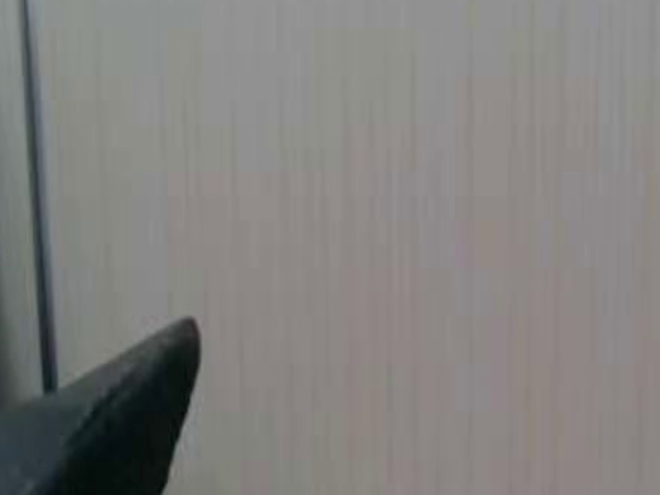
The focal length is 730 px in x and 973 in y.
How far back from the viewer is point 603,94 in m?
0.680

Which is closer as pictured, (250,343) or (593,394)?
(593,394)

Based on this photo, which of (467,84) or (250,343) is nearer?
(467,84)

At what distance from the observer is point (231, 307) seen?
90.3 cm

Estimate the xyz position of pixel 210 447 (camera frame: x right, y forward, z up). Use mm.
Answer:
(-145, 941, -190)

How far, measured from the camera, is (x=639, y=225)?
2.218ft

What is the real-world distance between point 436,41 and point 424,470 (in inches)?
13.80

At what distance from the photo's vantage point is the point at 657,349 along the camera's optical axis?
26.75 inches

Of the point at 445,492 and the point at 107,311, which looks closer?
the point at 445,492

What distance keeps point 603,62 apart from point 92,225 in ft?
2.098

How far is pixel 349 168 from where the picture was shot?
81.2cm

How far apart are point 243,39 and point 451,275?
0.304m

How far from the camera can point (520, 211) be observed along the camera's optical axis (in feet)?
2.394

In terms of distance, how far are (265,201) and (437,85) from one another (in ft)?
0.748

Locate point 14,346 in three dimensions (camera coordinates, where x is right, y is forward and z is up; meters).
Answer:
(-0.413, 1.058, -0.103)

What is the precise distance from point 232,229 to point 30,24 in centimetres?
32.4

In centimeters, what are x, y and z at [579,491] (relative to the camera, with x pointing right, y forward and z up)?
(26.3, 73.0, -19.3)

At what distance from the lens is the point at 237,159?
876 mm

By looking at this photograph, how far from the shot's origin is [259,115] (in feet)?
2.808

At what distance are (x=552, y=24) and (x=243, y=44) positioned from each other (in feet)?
1.129

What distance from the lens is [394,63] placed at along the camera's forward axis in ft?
2.542
